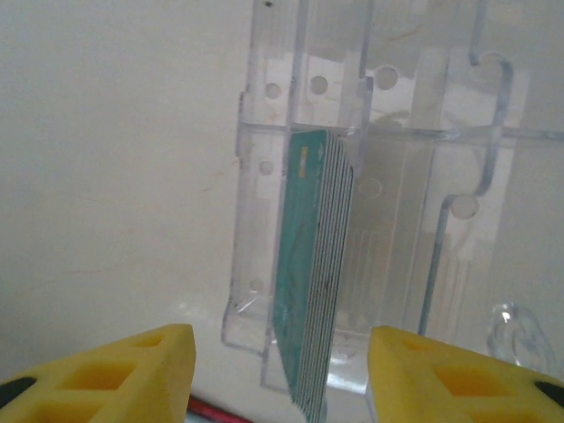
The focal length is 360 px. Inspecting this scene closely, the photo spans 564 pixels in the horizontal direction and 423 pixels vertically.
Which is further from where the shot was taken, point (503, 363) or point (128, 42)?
point (128, 42)

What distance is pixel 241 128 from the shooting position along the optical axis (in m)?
0.176

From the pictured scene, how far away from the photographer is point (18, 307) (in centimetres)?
22.2

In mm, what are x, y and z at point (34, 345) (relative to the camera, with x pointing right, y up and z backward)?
(-159, -86, -224)

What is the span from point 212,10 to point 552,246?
189 mm

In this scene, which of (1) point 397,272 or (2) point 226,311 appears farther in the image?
(2) point 226,311

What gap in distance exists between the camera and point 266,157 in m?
0.176

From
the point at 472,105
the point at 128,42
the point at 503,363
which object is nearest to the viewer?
the point at 503,363

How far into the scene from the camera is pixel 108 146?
19.1cm

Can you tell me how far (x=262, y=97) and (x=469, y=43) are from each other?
0.093m

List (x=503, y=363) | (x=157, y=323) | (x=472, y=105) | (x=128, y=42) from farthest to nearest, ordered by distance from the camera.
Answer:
(x=157, y=323), (x=128, y=42), (x=472, y=105), (x=503, y=363)

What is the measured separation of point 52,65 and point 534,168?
24.4 centimetres

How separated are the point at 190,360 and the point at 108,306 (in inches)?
5.58

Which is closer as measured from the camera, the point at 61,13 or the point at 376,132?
the point at 376,132

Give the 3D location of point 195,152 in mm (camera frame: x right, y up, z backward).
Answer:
(-44, 30, -182)

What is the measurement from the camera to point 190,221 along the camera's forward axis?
0.189 m

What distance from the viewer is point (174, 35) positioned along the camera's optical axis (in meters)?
0.175

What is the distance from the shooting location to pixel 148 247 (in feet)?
0.644

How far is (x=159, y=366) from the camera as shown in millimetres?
69

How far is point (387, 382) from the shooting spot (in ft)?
0.263

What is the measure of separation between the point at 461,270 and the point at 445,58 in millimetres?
95

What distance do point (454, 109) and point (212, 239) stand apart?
0.131 m

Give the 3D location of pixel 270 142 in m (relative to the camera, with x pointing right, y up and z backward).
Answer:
(-0.006, 0.034, -0.174)
